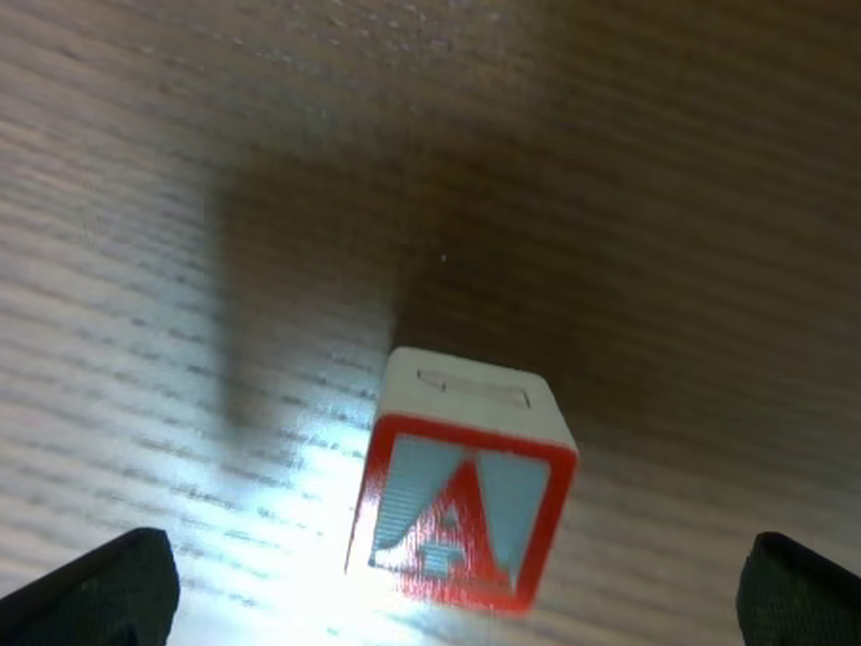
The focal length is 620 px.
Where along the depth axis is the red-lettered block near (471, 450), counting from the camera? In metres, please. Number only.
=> 0.086
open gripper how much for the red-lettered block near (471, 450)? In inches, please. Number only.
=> 1.1
